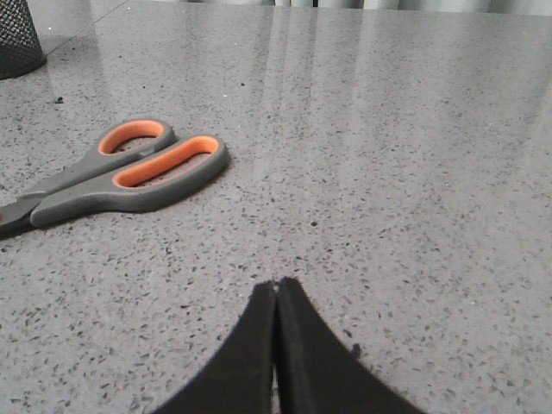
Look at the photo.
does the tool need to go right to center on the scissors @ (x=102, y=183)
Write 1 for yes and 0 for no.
0
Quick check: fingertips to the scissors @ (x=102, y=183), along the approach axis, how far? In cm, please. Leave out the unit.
10.0
